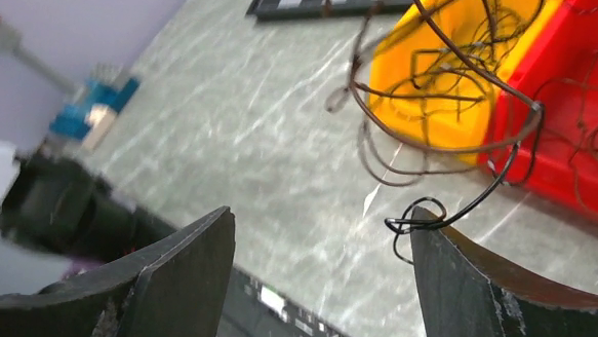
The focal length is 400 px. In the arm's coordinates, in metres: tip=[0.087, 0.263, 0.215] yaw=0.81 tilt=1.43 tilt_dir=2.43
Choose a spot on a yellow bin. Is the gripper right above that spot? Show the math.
Yellow bin: pixel (456, 123)
Spot straight below the gripper: (430, 319)
Error right in the picture ≈ 0.048 m
Error up in the picture ≈ 0.147 m
Picture right, in the arm's axes = (cos(yaw), sin(yaw)) = (cos(0.81), sin(0.81)) = (0.689, 0.724)
Picture up, in the arm's axes = (-sin(yaw), cos(yaw)) = (-0.724, 0.689)
Move = error right × picture right + error up × picture up = 0.048 × (0.689, 0.724) + 0.147 × (-0.724, 0.689) = (-0.073, 0.136) m
Target = tip + move = (0.087, 0.263) + (-0.073, 0.136) = (0.014, 0.399) m
Length of the move = √((-0.073)² + 0.136²) = 0.154 m
Lined up (within 0.02 m)? 0.154 ≥ 0.02, so no
